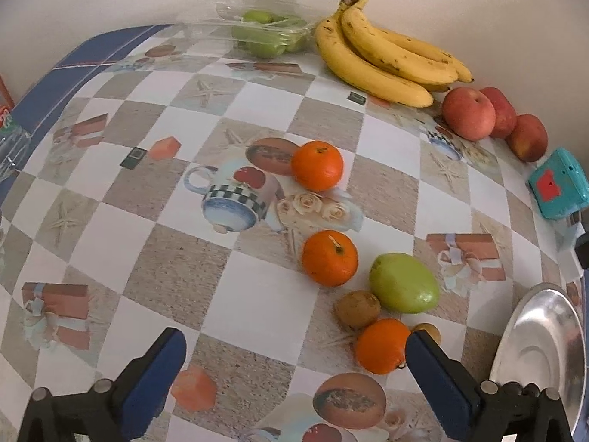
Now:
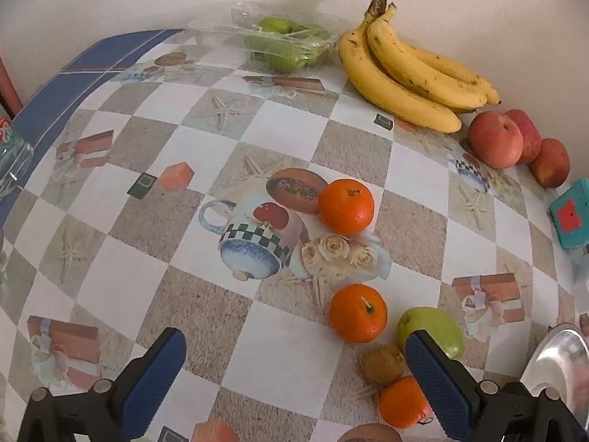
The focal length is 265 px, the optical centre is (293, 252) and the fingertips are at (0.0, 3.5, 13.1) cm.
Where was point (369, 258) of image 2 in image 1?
[341, 212]
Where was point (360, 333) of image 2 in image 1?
[331, 273]
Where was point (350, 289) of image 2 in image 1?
[321, 234]
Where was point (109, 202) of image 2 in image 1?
[102, 174]
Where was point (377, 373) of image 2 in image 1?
[350, 316]
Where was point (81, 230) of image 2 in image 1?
[76, 201]
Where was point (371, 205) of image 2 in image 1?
[339, 162]
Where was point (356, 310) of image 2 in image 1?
[326, 250]
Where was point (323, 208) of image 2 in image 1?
[296, 167]
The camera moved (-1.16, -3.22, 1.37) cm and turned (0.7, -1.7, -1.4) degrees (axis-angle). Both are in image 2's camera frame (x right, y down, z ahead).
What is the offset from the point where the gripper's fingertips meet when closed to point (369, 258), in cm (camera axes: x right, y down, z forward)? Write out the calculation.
In image 1: (341, 212)
Lens distortion: small
Corrected for the turn = (341, 212) rotated by (-0.7, 1.7, 1.4) degrees = (350, 216)
Parallax in y = 216 − 258 = -42 px
Pixels from centre = 216 − 252 = -36 px
Depth = (focal length × move down − pixels from centre × move ahead) / parallax = (265 × (-3.22) − (-36) × 1.37) / (-42) = (-853.3 − (-49.32)) / (-42) = -803.98 / (-42) = 19.1 cm
Right of the camera ≈ 5.7 cm
Down from the camera ≈ 0.4 cm
Offset = (right, down, depth) − fingertips = (5.7, 0.4, 19.1) − (0.0, 3.5, 13.1) = (5.7, -3.1, 6.0) cm
Between the fingers? no
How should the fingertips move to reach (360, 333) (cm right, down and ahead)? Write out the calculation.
In image 1: (331, 273)
Lens distortion: too large to triangulate
Estimated depth ≈ 14.9 cm
Right of the camera ≈ 4.0 cm
Down from the camera ≈ 4.8 cm
Offset = (right, down, depth) − fingertips = (4.0, 4.8, 14.9) − (0.0, 3.5, 13.1) = (4.0, 1.3, 1.8) cm
Between the fingers? maybe
